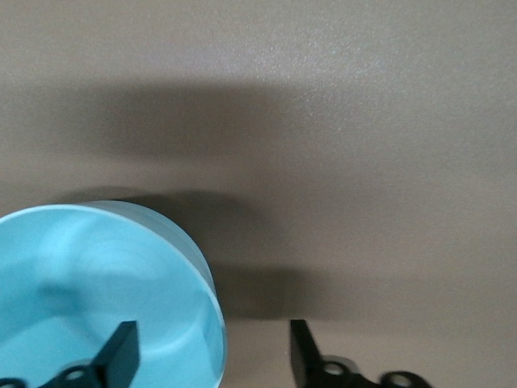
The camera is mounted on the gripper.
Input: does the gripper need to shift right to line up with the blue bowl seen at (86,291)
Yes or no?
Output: No
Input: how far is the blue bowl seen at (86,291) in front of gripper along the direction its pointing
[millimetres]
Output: Around 27 millimetres
